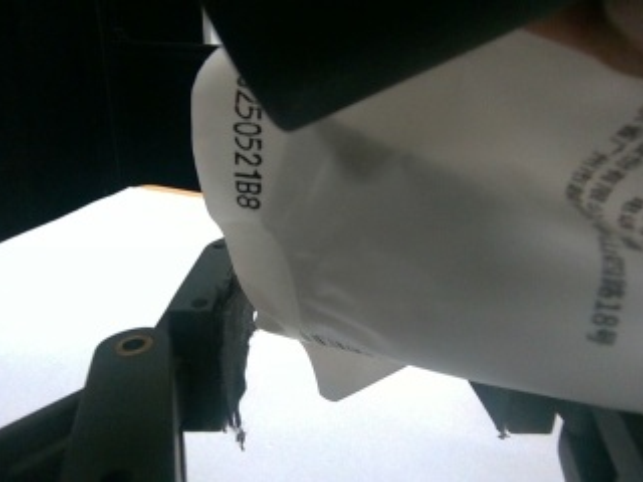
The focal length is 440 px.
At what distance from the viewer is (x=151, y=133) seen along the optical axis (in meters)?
1.358

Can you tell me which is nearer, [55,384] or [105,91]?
[55,384]

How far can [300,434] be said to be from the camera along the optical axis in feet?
0.738

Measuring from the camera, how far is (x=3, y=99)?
1038mm

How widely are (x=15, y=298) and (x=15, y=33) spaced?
1.044 metres

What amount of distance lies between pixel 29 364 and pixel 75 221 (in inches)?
8.73

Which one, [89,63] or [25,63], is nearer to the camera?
[25,63]

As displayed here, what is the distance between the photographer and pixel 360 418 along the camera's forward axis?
0.237m

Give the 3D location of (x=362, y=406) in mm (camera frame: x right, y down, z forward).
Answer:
(23, 93, 245)

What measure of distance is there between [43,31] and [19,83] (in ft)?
0.490

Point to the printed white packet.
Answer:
[449,231]

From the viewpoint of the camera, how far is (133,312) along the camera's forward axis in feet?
1.010

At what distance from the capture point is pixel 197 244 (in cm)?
41.4

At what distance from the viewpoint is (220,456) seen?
20.9 centimetres

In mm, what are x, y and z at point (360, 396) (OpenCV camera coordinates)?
(22, 90, 252)

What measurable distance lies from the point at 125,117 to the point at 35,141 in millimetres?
293

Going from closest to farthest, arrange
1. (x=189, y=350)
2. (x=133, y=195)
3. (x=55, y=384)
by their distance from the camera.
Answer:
(x=189, y=350) < (x=55, y=384) < (x=133, y=195)

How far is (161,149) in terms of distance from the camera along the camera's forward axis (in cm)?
138.0
